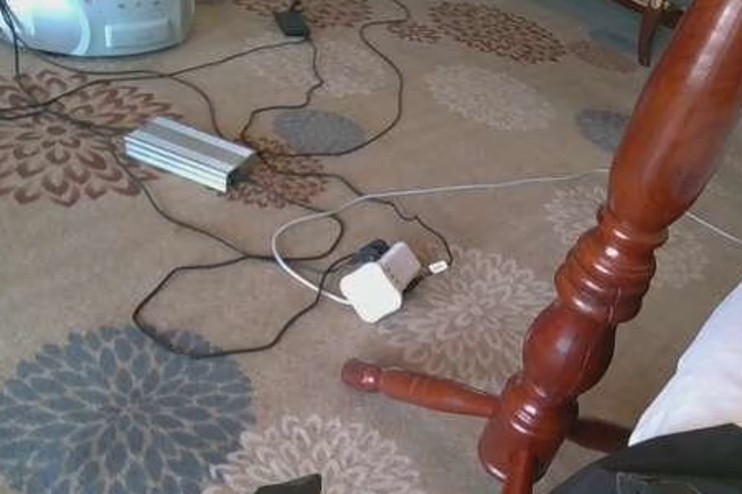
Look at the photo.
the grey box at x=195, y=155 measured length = 25.8cm
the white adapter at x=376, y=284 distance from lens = 119.4cm
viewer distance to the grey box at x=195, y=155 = 143.3cm
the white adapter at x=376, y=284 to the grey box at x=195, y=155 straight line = 57.5cm
